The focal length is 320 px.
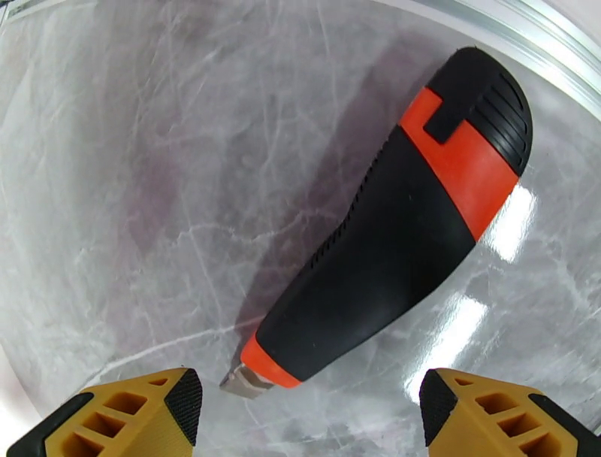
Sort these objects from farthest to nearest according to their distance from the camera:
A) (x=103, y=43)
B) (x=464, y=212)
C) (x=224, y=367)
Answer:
(x=224, y=367)
(x=103, y=43)
(x=464, y=212)

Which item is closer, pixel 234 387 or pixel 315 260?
pixel 315 260

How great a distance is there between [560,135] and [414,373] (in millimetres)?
122

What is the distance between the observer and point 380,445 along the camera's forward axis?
0.505ft

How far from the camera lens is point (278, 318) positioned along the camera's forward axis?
111 millimetres

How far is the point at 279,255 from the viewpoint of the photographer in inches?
4.73

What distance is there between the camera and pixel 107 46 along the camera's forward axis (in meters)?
0.10

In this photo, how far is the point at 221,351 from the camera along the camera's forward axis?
0.467ft

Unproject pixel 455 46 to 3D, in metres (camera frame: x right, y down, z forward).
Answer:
(0.050, -0.062, 0.085)

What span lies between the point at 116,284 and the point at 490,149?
6.70 inches

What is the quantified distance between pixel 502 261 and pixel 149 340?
17.6cm

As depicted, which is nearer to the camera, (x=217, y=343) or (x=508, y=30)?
(x=508, y=30)

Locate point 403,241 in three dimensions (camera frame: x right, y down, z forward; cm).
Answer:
(2.6, 0.4, 8.6)

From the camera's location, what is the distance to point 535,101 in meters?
0.09

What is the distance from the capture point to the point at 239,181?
11.2cm

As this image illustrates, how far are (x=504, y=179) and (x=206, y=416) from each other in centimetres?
20.1

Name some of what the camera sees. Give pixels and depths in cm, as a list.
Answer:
- orange-and-black utility knife (391, 225): 8.6 cm

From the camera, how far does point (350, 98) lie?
0.320ft
